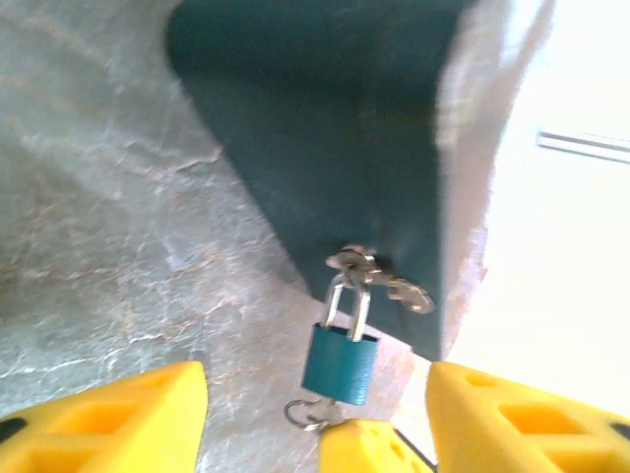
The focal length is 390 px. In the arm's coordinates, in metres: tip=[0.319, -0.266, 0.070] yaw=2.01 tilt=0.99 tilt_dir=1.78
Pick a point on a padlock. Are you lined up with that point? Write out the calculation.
Padlock: pixel (342, 354)
Spot straight below the gripper: (157, 287)
Gap right in the picture ~ 0.032 m
Gap up in the picture ~ -0.033 m
Picture right, in the arm's axes = (cos(yaw), sin(yaw)) = (cos(2.01), sin(2.01)) = (-0.425, 0.905)
Picture up, in the arm's axes = (-sin(yaw), cos(yaw)) = (-0.905, -0.425)
Move = gap right * picture right + gap up * picture up = 0.032 * (-0.425, 0.905) + (-0.033) * (-0.905, -0.425) = (0.016, 0.043) m
Target = tip + move = (0.319, -0.266) + (0.016, 0.043) = (0.335, -0.223) m
Length of the move = sqrt(0.016**2 + 0.043**2) = 0.046 m
Lined up (within 0.02 m)? 0.046 >= 0.02, so no
